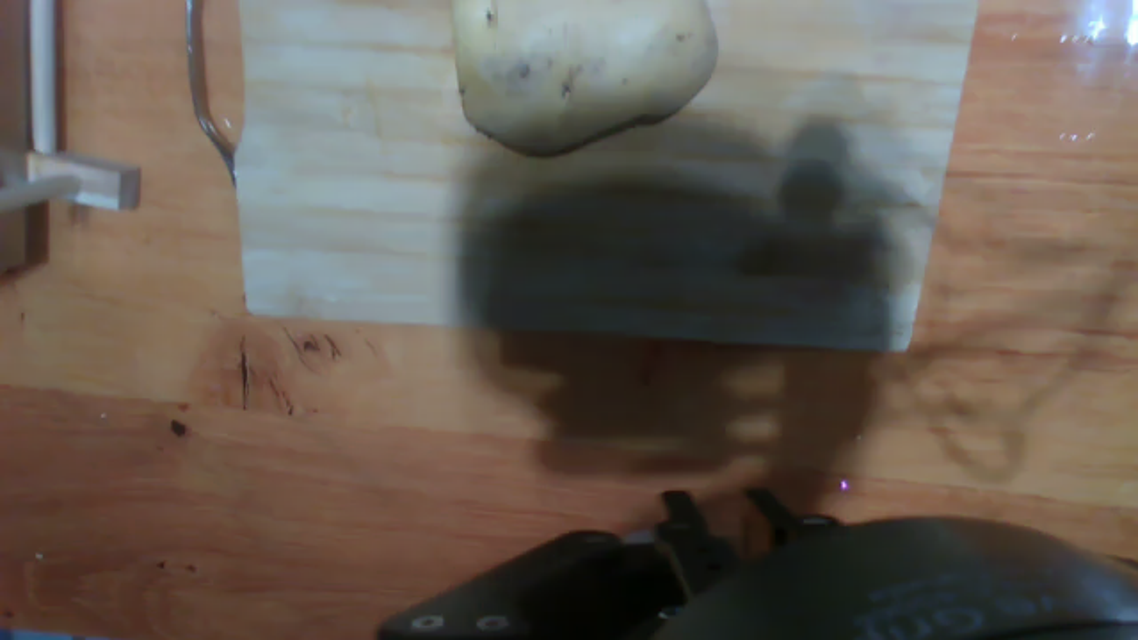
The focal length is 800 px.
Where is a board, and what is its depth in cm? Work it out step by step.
Position in the image: (729, 228)
Endpoints: (237, 175), (943, 175)
Apparent size = 943 - 237 = 706 px
Actual size: about 33.3 cm
Depth = focal length * actual size / apparent size = 800 * 33.3 / 706 = 37.7 cm
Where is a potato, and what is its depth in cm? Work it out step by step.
Position in the image: (582, 70)
Endpoints: (459, 78), (708, 78)
Apparent size = 708 - 459 = 249 px
Actual size: about 9.9 cm
Depth = focal length * actual size / apparent size = 800 * 9.9 / 249 = 31.8 cm
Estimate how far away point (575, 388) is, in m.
0.433
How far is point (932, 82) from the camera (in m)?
0.369
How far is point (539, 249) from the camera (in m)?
0.393
